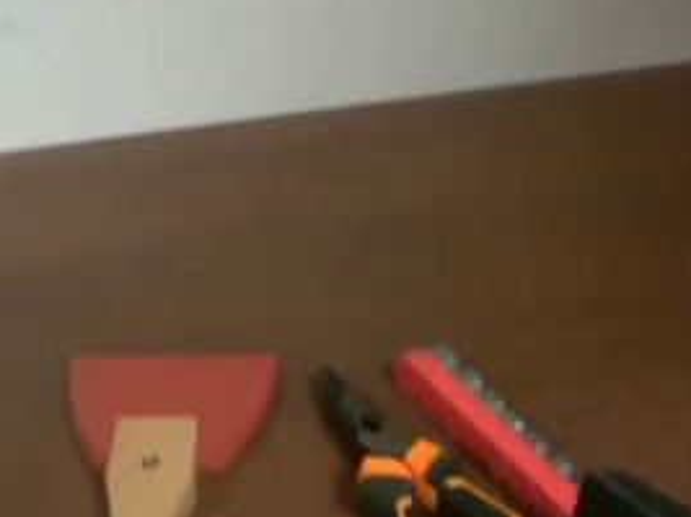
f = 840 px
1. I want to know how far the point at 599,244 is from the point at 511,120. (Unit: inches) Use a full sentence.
A straight line from the point at 599,244 to the point at 511,120 would be 6.4 in long.
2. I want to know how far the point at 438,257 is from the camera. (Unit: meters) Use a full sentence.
The z-distance from the camera to the point at 438,257 is 0.478 m.
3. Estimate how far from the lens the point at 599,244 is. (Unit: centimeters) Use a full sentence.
The depth of the point at 599,244 is 48.7 cm.
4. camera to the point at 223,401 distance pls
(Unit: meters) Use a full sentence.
The camera sees the point at 223,401 at a depth of 0.364 m.
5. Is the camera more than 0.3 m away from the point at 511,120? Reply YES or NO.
YES
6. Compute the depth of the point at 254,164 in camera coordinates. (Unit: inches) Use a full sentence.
The depth of the point at 254,164 is 22.6 in.
